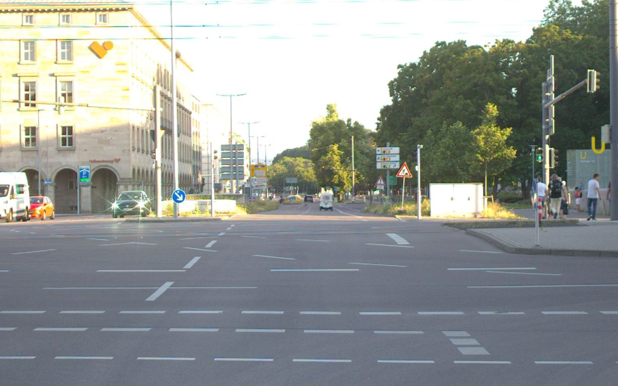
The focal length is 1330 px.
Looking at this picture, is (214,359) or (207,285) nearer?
(214,359)

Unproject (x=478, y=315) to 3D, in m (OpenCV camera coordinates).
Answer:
(2.03, 1.45, 15.94)

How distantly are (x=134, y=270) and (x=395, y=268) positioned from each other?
4.62 metres

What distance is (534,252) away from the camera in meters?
25.4

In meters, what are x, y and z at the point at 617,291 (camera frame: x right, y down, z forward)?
(4.30, 1.37, 18.59)

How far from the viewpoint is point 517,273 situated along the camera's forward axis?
72.4 ft

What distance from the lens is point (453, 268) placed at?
23.3m

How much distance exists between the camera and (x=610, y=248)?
2577 centimetres

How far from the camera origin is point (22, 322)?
15.1m

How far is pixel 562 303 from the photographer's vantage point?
17.2m

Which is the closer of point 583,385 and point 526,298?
point 583,385

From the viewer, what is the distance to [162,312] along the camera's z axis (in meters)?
16.3

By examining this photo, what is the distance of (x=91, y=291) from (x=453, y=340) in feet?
24.2

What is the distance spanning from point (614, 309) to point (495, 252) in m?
10.4

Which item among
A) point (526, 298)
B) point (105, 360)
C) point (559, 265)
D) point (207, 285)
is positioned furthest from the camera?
point (559, 265)

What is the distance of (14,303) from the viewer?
57.3 ft

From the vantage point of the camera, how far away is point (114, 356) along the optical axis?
479 inches

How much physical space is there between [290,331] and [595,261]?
11.3 m

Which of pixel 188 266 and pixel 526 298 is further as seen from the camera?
pixel 188 266

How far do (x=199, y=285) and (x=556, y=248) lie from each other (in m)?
9.04

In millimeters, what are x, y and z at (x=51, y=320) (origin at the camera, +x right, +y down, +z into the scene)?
(-2979, 1471, 15398)

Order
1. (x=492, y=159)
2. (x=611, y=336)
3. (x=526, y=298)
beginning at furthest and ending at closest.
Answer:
(x=492, y=159), (x=526, y=298), (x=611, y=336)

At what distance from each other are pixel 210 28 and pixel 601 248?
13554 mm
